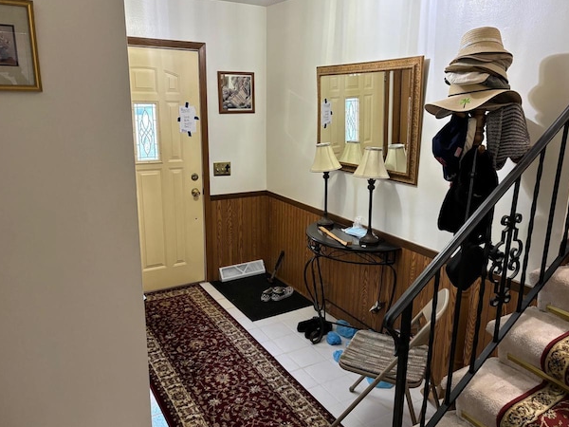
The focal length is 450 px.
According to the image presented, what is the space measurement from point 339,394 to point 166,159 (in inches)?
95.6

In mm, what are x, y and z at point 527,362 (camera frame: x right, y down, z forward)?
(936, 575, 1733)

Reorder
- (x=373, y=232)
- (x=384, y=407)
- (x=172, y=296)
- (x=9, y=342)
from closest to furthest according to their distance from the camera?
(x=9, y=342)
(x=384, y=407)
(x=373, y=232)
(x=172, y=296)

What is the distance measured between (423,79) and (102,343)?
7.12 feet

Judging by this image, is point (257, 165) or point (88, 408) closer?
point (88, 408)

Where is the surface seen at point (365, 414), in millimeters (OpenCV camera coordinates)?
(454, 1123, 2515)

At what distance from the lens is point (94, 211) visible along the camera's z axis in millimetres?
1610

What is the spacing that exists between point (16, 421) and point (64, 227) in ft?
2.43

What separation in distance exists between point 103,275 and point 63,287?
140mm

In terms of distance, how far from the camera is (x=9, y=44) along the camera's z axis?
139 cm

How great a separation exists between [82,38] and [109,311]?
0.98 m

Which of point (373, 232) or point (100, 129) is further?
point (373, 232)

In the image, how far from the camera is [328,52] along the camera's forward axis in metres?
3.38

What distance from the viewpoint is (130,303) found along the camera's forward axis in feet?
5.69

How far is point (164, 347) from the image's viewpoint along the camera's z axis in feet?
10.3

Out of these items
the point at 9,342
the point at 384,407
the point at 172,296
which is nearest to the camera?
the point at 9,342

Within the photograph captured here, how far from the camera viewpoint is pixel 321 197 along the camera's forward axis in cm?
367

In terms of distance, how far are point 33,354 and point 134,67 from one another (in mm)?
2696

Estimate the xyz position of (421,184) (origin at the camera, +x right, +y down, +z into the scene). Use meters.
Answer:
(0.83, -0.18, 2.74)

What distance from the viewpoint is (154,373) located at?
9.35ft

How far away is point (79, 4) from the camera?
1.46 m

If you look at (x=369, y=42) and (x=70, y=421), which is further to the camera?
(x=369, y=42)

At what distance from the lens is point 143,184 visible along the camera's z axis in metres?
3.89
